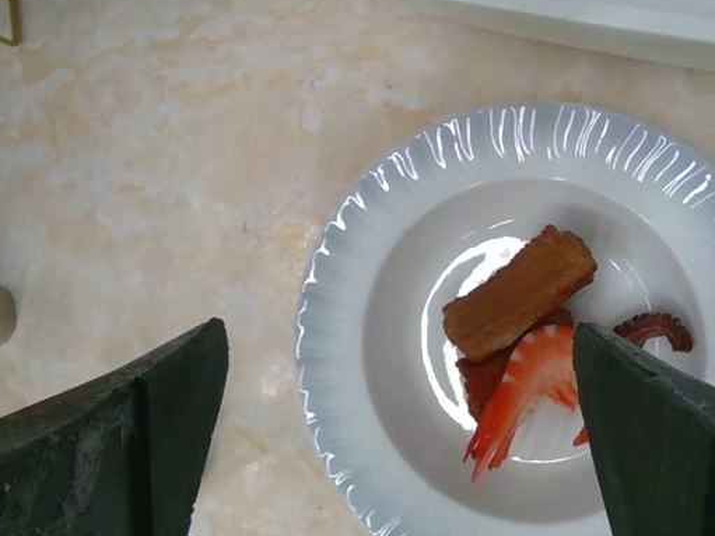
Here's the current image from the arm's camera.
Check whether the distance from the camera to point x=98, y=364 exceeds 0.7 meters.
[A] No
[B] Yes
[A]

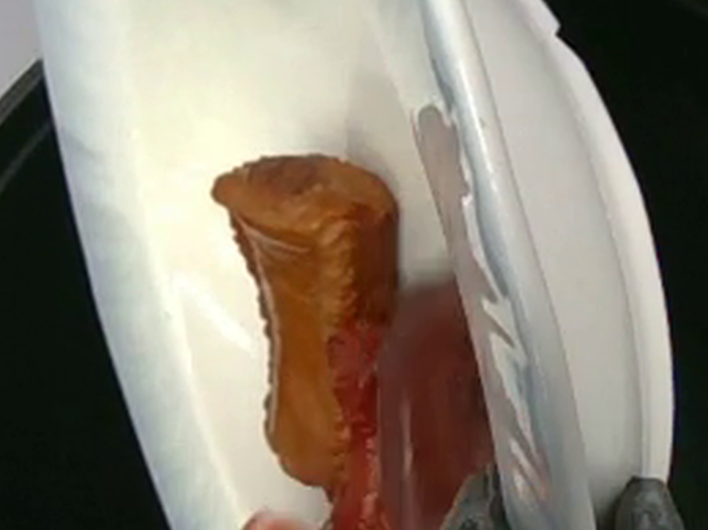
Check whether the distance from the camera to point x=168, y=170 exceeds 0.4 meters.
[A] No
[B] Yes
[A]

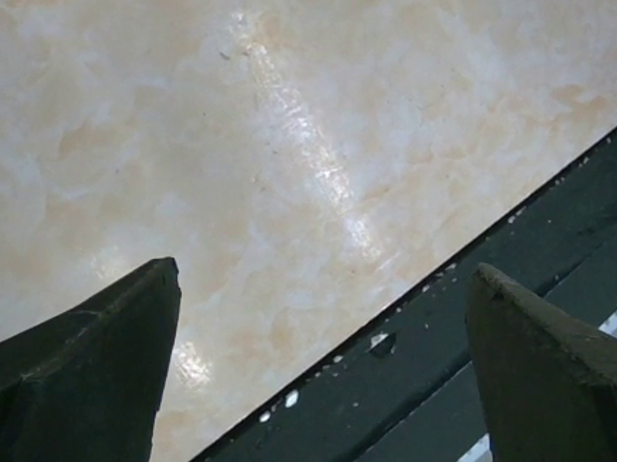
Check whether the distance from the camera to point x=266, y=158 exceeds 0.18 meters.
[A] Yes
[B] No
[A]

